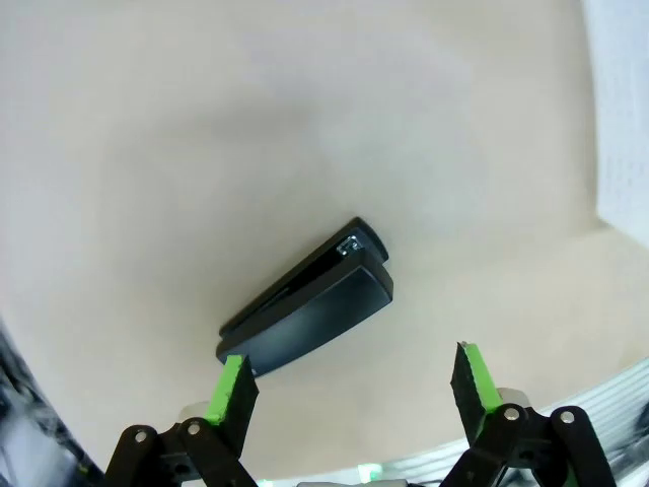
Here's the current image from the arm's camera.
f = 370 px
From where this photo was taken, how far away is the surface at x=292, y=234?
Approximately 22.5cm.
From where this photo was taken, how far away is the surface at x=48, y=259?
Approximately 21.7cm.
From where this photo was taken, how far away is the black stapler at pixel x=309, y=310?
Approximately 18.6cm.
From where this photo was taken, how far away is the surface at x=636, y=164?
Approximately 17.6cm.
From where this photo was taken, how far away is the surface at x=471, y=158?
Approximately 21.7cm.
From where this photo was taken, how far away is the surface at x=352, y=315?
Approximately 18.6cm.
